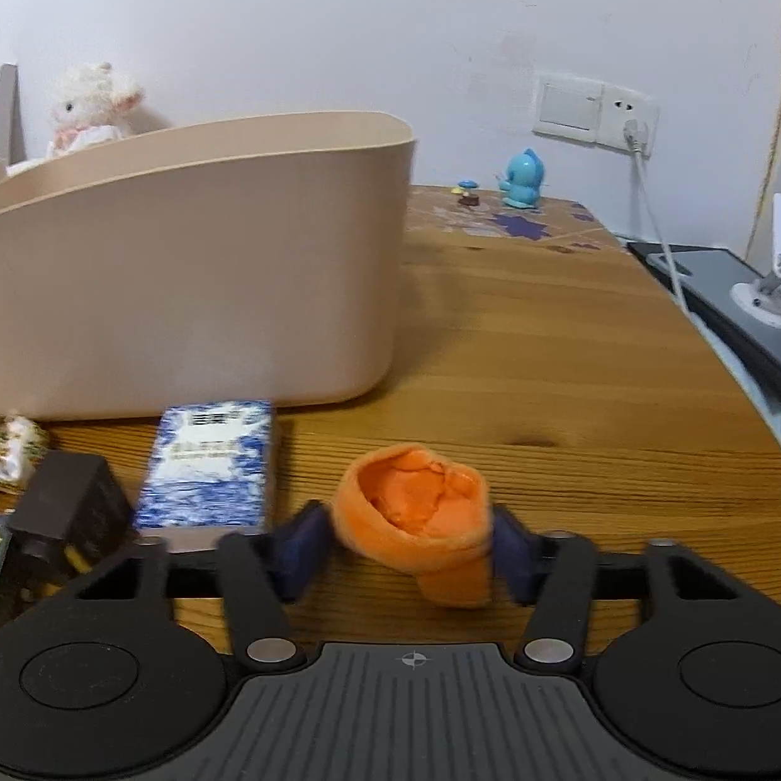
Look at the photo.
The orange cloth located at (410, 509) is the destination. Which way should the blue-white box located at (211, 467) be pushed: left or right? right
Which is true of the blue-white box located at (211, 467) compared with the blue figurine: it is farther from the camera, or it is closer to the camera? closer
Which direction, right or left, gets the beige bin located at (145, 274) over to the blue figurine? right
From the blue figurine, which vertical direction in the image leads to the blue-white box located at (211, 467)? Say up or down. down
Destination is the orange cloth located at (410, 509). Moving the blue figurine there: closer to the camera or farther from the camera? closer
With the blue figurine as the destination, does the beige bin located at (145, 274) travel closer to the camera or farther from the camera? farther
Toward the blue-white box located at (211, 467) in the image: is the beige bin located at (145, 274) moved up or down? down
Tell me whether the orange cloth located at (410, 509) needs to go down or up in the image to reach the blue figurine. up
